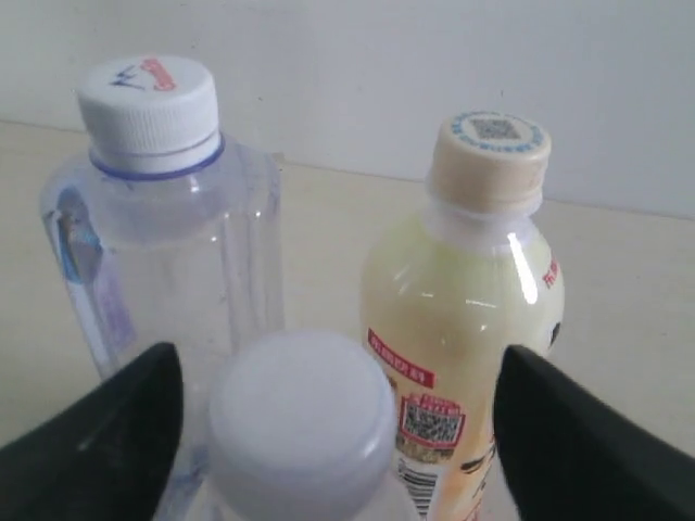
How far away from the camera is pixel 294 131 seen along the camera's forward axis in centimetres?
53.6

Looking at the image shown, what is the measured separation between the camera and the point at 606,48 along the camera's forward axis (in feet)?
1.41

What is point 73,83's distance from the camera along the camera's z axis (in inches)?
21.90

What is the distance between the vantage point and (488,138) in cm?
14.3

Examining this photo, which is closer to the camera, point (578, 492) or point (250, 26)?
point (578, 492)

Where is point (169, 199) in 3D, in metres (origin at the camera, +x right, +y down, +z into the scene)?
(-0.043, -0.009, 0.132)

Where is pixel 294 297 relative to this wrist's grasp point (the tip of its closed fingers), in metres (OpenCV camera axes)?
(-0.038, 0.013, 0.279)

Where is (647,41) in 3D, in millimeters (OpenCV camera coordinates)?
(235, -153, 421)

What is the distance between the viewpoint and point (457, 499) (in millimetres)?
212

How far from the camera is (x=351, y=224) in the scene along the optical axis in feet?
1.56

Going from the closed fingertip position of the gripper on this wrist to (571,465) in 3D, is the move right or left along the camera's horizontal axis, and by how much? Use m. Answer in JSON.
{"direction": "right", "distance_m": 0.037}

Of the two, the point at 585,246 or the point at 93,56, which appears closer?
the point at 585,246

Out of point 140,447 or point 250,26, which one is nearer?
point 140,447

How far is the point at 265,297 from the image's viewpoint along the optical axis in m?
0.40

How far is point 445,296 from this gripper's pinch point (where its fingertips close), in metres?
0.05

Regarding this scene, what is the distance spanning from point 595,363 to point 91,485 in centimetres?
35.2

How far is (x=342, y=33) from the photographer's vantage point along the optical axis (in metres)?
0.47

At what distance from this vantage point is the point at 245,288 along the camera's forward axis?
39.8 cm

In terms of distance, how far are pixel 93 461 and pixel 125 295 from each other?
69 millimetres

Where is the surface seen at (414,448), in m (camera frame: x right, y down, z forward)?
(0.024, 0.074, 0.188)

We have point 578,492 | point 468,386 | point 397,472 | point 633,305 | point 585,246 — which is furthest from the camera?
point 585,246

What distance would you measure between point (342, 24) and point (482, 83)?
131 millimetres

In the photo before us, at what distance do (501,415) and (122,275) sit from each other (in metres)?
0.10

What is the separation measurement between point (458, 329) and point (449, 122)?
0.06 meters

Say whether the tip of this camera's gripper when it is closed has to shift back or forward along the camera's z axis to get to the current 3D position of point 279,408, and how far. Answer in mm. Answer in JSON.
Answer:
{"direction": "back", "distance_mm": 32}

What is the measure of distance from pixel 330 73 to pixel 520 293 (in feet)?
1.25

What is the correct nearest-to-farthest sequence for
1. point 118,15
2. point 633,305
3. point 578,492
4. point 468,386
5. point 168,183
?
1. point 578,492
2. point 168,183
3. point 468,386
4. point 633,305
5. point 118,15
